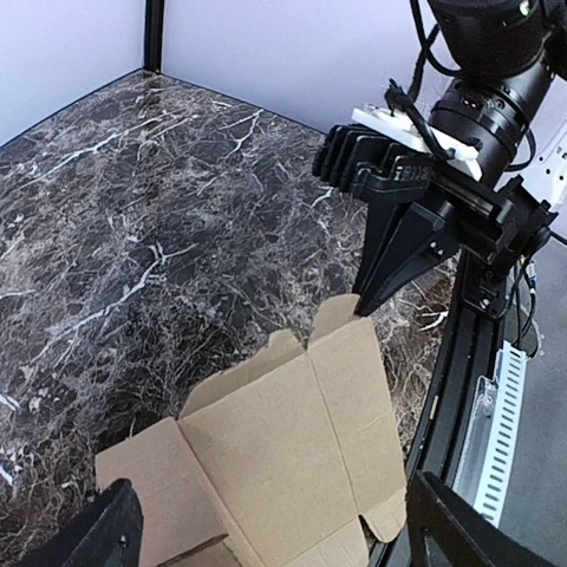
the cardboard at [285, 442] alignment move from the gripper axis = right by 1 cm; down by 10 cm
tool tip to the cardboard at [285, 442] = 15 cm
